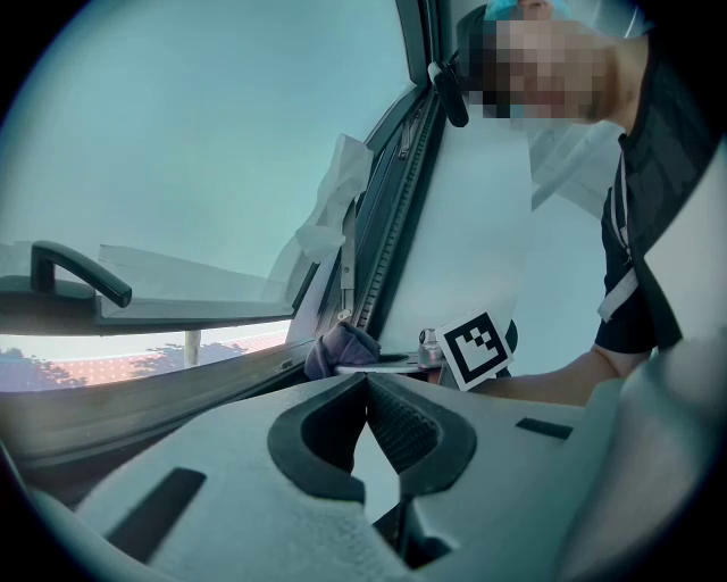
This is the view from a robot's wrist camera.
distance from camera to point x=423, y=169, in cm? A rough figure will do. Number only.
34
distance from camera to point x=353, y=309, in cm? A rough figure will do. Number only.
34
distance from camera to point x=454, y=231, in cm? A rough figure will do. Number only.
34
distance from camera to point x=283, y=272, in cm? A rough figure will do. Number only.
34
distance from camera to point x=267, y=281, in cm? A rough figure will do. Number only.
31
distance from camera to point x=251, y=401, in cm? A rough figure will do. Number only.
6
